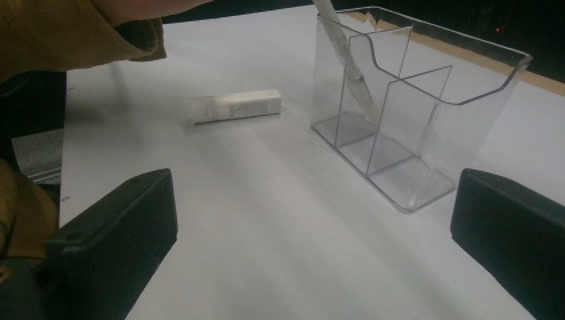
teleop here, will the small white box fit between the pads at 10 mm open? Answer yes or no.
No.
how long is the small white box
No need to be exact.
87 mm.
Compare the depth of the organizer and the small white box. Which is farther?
The small white box.
